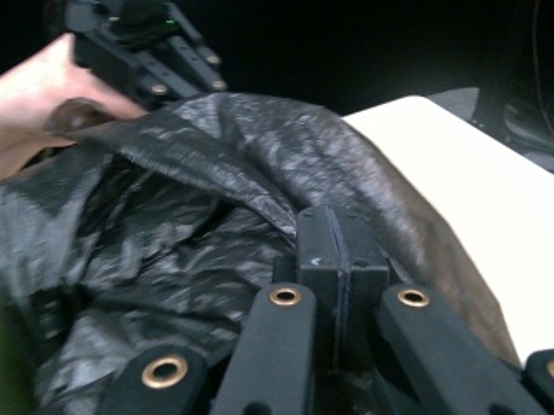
[request] What's the distance to pixel <476, 109> from the camera position? Answer in m. A rough figure will do.
[reply] Approx. 1.5m.
[request] What's the distance to pixel <6, 57> from the camera position? Answer in m. A rough figure will do.
[reply] Approx. 0.9m.
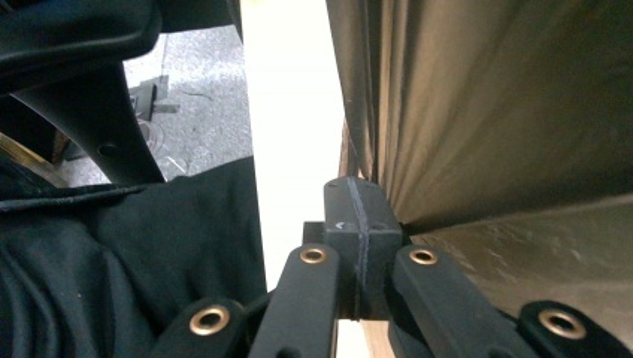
[request] What's the distance to pixel <227, 20> from the camera position? Answer in m. A rough figure will do.
[reply] Approx. 1.1m.
[request] What's the distance to pixel <170, 51> from the camera position? Answer in m. A rough figure will do.
[reply] Approx. 1.4m.
